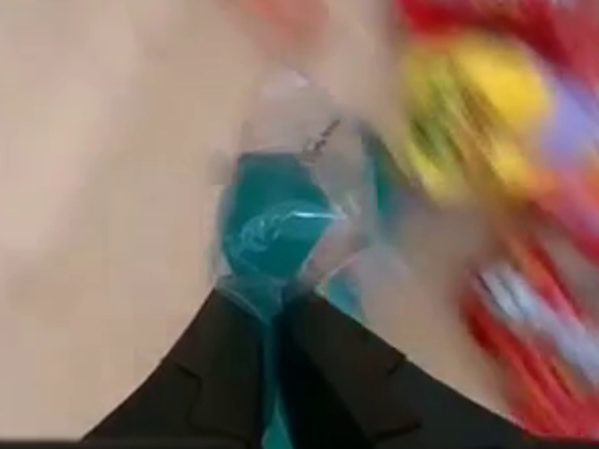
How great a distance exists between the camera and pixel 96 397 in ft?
0.73

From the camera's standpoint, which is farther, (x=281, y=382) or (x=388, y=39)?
(x=388, y=39)

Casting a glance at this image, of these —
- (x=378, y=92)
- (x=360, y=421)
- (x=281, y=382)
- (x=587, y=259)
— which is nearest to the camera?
(x=360, y=421)

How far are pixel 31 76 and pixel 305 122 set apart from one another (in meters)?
0.10

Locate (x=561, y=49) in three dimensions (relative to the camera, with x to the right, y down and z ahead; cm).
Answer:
(8.7, -5.9, 23.4)

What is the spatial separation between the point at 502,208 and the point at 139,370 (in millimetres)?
136

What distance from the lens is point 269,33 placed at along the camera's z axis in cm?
24.0

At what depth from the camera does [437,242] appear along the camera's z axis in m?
0.24

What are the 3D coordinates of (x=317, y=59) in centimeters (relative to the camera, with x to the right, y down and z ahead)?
(0.6, -6.0, 24.1)

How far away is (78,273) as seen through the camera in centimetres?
22.6

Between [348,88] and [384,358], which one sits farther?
[348,88]

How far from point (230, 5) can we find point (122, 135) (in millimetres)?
63

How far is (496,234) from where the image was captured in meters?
0.23

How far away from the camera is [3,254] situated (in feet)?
0.73

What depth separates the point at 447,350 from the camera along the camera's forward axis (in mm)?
235

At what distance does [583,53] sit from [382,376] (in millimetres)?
194

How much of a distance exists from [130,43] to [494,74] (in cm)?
12.6

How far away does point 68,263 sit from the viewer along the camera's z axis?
0.23 meters

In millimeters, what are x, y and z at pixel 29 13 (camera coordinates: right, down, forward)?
(-101, -79, 232)

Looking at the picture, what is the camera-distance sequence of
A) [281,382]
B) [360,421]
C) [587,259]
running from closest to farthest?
[360,421] → [281,382] → [587,259]

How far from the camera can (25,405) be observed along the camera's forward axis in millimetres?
220

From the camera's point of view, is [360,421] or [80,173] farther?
[80,173]

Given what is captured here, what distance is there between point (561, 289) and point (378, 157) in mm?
72
